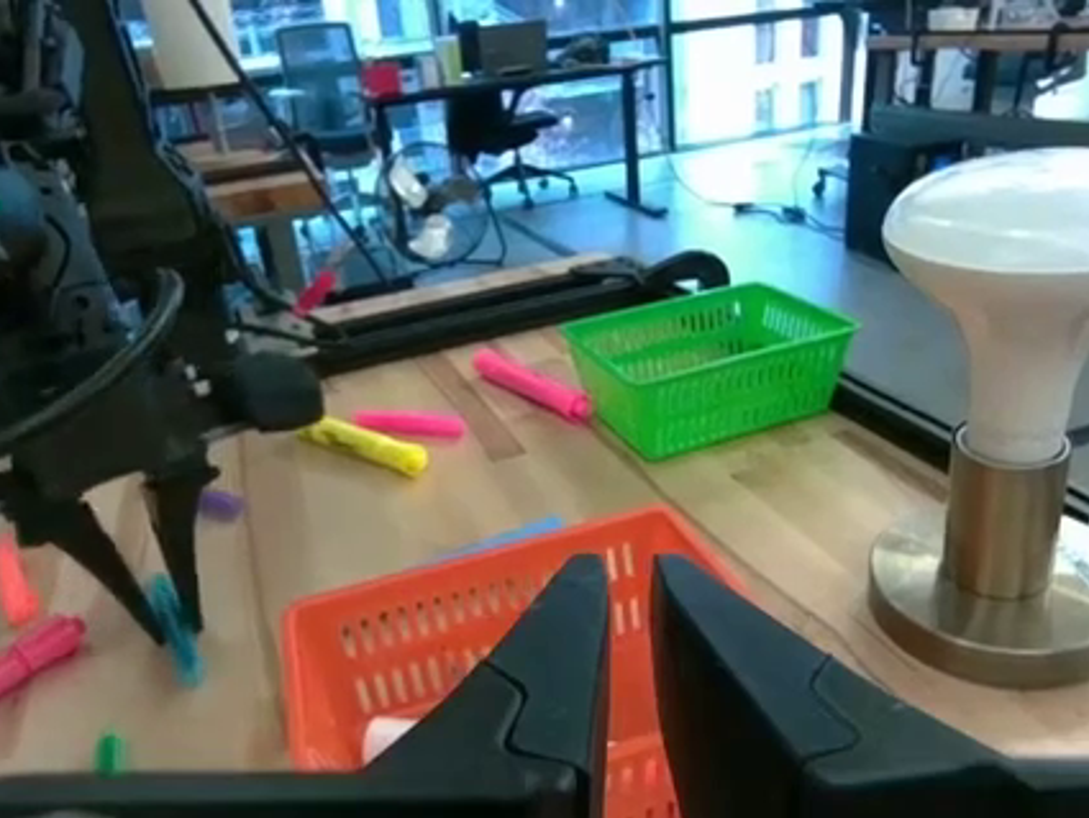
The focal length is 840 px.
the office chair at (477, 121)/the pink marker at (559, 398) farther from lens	The office chair
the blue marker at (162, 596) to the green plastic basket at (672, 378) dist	27 cm
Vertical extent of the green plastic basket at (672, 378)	5 cm
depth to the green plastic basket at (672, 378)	45 cm
